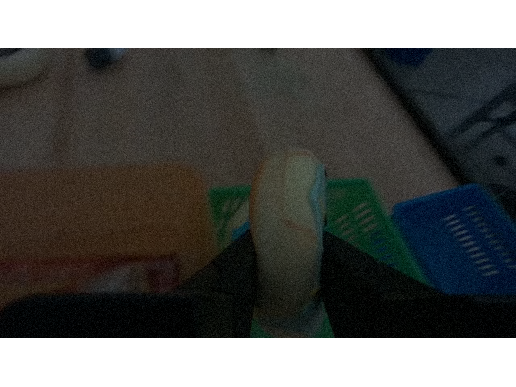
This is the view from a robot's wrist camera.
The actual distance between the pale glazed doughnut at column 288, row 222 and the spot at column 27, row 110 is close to 26.9 centimetres.
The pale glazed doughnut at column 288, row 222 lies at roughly 8.0 centimetres from the camera.
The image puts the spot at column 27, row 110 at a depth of 22.6 centimetres.
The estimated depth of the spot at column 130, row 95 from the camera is 27.3 centimetres.
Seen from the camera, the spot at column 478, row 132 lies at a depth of 255.4 centimetres.
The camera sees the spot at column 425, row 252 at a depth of 29.4 centimetres.
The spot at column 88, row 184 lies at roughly 20.7 centimetres from the camera.
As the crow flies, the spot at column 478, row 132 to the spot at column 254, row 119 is 316.4 centimetres.
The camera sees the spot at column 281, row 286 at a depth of 8.2 centimetres.
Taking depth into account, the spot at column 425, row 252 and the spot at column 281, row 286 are 28.1 centimetres apart.
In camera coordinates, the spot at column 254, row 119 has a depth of 31.7 centimetres.
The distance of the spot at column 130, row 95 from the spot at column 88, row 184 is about 11.7 centimetres.
